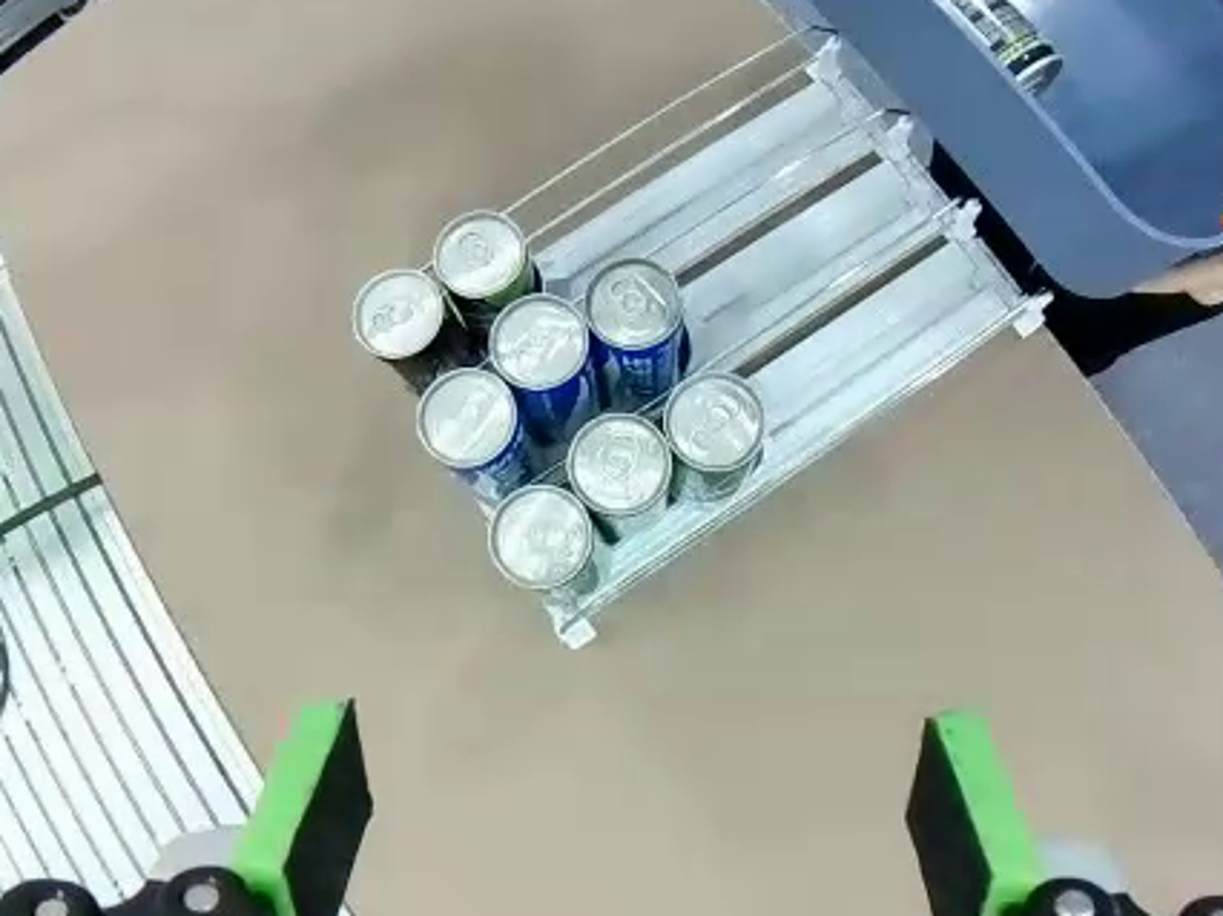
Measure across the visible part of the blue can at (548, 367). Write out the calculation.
Real span ≈ 4.4 cm
Edge pixels: (513, 385), (590, 347)
Apparent span = √((590 − 513)² + (385 − 347)²) = 86 px
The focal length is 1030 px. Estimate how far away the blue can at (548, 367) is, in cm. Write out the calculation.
Depth = focal length × real span ÷ apparent span = 1030 × 4.4 ÷ 86 = 52.7 cm
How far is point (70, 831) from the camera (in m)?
0.753
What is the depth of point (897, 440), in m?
0.648
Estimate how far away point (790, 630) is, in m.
0.628
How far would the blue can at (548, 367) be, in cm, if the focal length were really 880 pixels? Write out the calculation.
Depth = focal length × real span ÷ apparent span = 880 × 4.4 ÷ 86 = 45.0 cm
